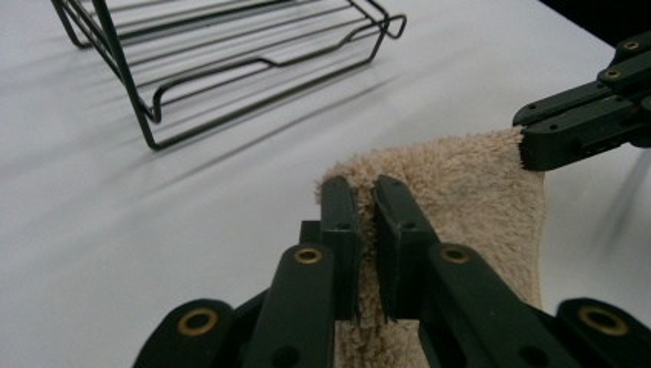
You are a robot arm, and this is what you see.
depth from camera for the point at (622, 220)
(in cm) 25.7 centimetres
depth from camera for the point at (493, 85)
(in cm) 32.4 centimetres
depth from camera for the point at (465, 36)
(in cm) 36.7 centimetres
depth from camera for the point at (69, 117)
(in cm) 19.7 centimetres
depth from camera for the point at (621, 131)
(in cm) 14.5 centimetres
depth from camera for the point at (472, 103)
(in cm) 29.8 centimetres
